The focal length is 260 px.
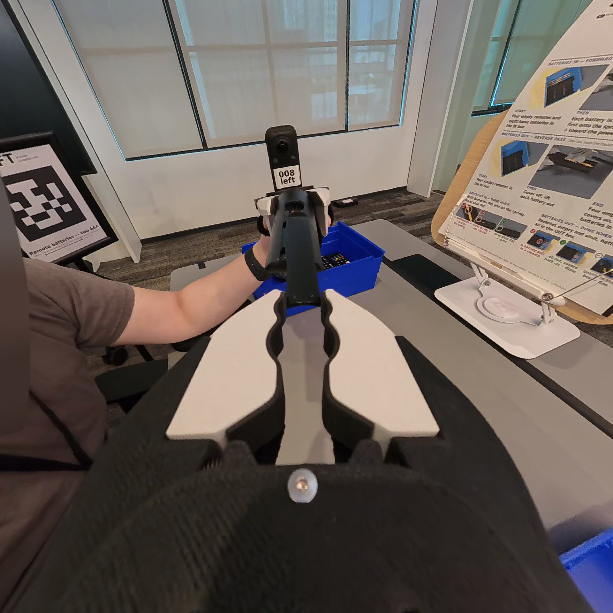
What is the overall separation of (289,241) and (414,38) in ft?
12.200

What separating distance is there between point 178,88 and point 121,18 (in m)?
0.477

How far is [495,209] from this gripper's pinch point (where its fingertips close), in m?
0.469

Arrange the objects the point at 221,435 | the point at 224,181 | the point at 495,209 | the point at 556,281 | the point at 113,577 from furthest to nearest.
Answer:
the point at 224,181
the point at 495,209
the point at 556,281
the point at 221,435
the point at 113,577

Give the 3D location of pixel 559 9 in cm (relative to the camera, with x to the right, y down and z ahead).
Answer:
(296.0, -346.8, 300.5)

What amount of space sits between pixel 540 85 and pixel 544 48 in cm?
479.2

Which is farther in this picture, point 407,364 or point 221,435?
point 407,364

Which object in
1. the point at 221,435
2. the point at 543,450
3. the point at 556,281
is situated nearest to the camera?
the point at 221,435

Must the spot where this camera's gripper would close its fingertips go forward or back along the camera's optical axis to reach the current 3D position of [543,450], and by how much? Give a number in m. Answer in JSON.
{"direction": "forward", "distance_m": 0.198}

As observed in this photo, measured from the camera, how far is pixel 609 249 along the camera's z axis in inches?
12.86

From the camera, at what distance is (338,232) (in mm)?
731

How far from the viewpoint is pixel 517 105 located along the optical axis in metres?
0.417

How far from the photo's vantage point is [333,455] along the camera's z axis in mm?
357

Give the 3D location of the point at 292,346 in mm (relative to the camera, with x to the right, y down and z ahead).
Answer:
(-28, 81, 515)

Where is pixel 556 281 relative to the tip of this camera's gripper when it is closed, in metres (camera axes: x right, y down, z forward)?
(0.359, -0.030, 0.224)

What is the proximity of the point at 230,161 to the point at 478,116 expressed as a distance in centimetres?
322.4

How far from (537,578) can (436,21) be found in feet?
12.981

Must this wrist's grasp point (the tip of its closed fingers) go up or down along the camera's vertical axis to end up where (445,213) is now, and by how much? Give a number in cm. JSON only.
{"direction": "up", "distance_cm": 18.3}

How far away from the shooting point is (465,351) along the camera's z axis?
1.557 feet

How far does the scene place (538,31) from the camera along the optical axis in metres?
3.065

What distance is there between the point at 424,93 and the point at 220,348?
390.5cm

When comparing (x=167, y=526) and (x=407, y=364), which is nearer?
(x=167, y=526)

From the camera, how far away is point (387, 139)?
9.990 feet

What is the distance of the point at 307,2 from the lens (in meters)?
2.199

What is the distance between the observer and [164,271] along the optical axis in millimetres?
2210

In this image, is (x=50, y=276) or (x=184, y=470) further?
(x=50, y=276)

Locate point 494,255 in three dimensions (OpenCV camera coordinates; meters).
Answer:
(0.322, -0.086, 0.439)
